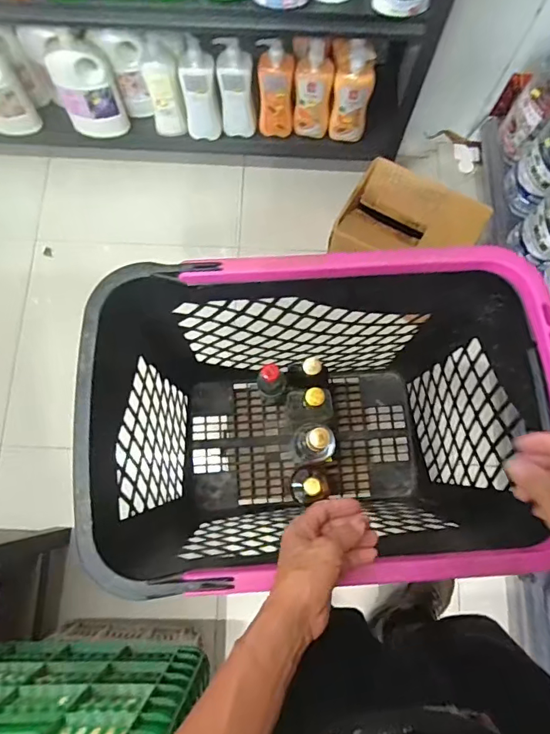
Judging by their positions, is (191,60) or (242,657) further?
(191,60)

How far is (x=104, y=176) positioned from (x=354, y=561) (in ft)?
4.348

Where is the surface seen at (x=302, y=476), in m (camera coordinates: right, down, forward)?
(0.047, 0.189, 0.810)

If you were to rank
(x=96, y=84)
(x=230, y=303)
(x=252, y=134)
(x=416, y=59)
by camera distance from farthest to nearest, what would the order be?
(x=252, y=134) → (x=96, y=84) → (x=416, y=59) → (x=230, y=303)

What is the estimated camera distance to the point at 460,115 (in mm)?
1357

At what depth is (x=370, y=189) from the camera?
115.4 cm

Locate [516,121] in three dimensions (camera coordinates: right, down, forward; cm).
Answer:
(60.6, -61.4, 117.5)

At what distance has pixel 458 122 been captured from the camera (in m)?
1.381

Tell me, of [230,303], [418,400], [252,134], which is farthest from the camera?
[252,134]

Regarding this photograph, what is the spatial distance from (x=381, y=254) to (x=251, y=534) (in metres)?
0.432

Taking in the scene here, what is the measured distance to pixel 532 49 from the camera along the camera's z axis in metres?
1.131

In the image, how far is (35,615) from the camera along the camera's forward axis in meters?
1.026

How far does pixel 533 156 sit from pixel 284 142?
0.652m

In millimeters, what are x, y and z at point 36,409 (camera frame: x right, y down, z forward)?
(-667, 117, 1310)

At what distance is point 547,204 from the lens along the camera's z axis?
1.057 meters

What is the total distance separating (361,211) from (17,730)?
114.7cm

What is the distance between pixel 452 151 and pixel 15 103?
48.46 inches

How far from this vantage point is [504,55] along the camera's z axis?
3.866 feet

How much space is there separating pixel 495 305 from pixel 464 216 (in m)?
0.561

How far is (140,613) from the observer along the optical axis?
1156mm

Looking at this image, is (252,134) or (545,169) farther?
(252,134)

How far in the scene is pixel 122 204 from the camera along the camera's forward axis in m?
1.407
